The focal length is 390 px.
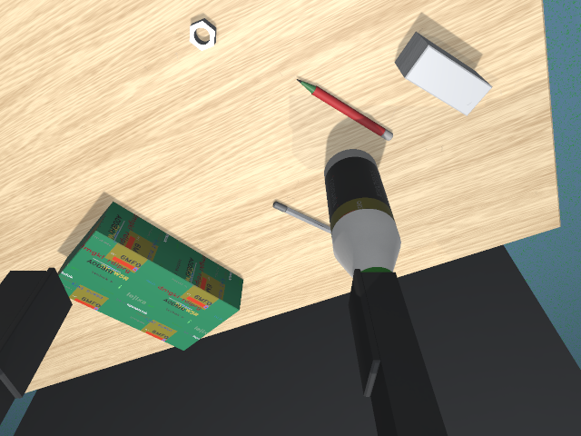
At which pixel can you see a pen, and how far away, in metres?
(348, 111), 0.346 metres

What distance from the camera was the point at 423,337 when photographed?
2.573 ft

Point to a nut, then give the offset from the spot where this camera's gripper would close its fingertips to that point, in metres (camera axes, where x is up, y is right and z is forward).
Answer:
(197,40), offset (0.160, -0.052, 0.203)

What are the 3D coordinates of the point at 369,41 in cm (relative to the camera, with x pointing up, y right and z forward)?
(14.3, 6.4, 31.7)

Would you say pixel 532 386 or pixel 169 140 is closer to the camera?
pixel 169 140

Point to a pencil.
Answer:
(301,216)

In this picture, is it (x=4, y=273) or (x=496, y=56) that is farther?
(x=4, y=273)

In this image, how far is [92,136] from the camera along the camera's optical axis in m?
0.371

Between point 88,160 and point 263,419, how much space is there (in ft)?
2.158

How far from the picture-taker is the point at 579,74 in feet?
4.122

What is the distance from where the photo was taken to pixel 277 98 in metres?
0.347

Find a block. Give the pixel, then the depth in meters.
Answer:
[441,74], 0.295 meters

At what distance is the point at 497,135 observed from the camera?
1.213 ft

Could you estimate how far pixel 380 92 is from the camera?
0.343 m

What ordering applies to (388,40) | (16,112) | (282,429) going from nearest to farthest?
(388,40) → (16,112) → (282,429)

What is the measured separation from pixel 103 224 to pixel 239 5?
0.796ft

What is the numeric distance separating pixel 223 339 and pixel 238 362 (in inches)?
3.91

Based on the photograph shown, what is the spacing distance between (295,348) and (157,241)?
1.887 ft

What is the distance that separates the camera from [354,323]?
0.337ft

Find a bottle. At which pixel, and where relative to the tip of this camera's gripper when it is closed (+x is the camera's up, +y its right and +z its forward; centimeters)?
[359, 214], offset (2.1, 7.6, 19.3)

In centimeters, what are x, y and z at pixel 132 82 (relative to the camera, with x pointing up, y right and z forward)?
(11.8, -13.6, 33.8)

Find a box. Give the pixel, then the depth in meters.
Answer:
[149,280], 0.424 meters

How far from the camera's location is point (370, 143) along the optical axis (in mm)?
375
